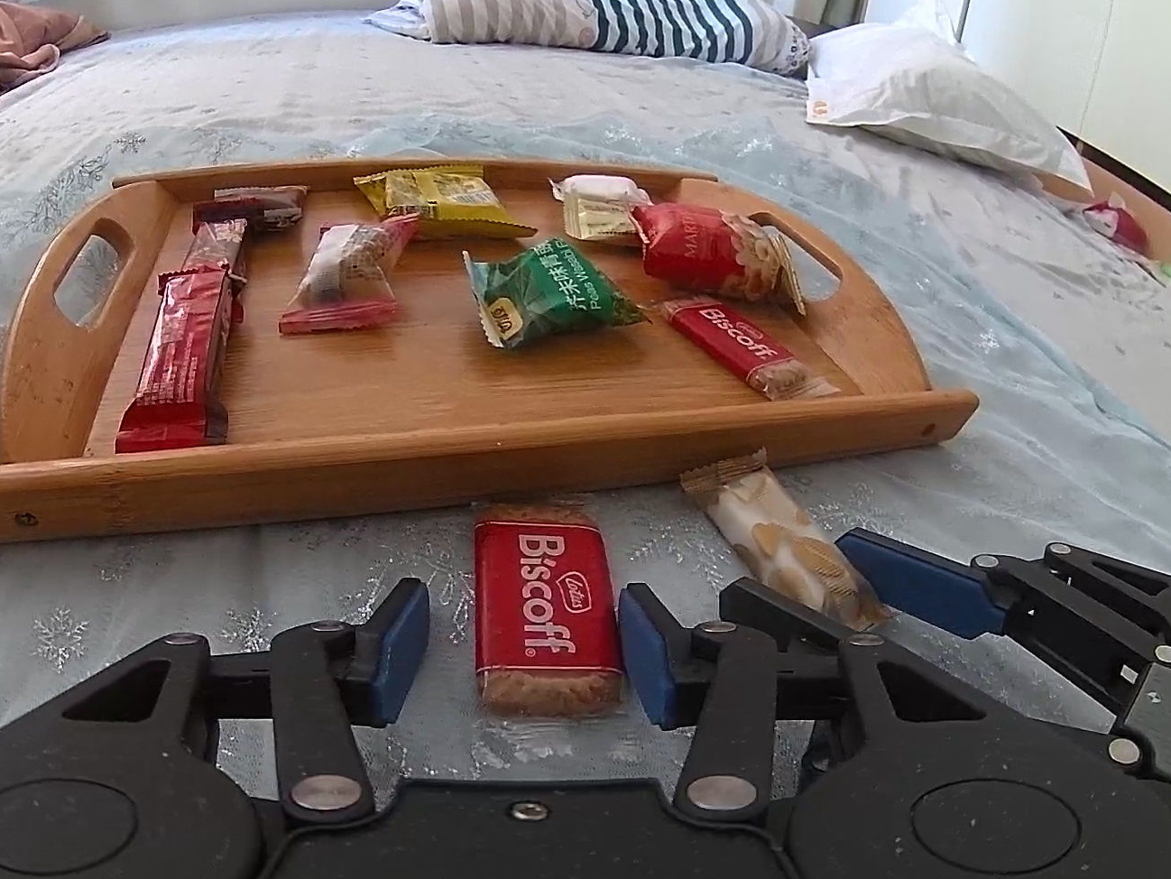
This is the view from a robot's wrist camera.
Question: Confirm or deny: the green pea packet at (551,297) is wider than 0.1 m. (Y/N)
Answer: N.

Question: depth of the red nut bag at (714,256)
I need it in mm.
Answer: Around 290 mm.

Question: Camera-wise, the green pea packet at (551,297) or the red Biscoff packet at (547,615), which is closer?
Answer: The red Biscoff packet.

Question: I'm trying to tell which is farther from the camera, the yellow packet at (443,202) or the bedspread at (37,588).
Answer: The yellow packet.

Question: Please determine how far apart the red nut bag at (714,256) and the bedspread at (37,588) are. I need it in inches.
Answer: Around 11.4 in.

